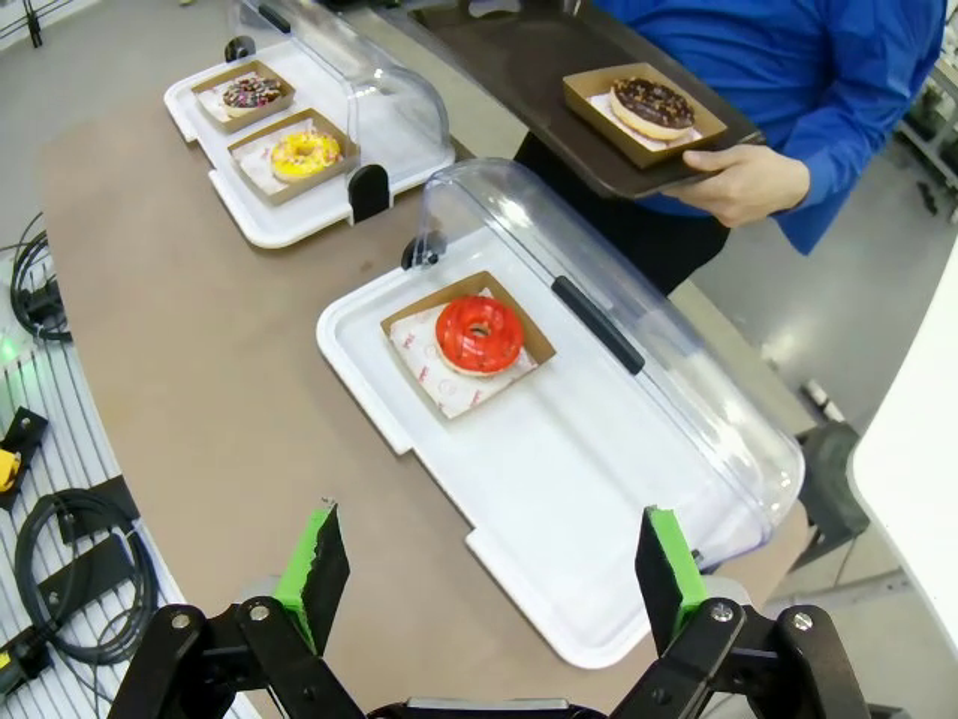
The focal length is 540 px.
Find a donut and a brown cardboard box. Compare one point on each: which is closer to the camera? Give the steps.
Donut: at (481, 337), depth ≈ 55.9 cm
Brown cardboard box: at (285, 101), depth ≈ 71.1 cm
Comparison: 55.9 < 71.1
Answer: donut
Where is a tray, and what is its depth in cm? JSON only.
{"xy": [520, 53], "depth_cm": 52.0}
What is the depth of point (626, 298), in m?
0.43
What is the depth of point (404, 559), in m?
0.48
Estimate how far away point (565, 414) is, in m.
0.56
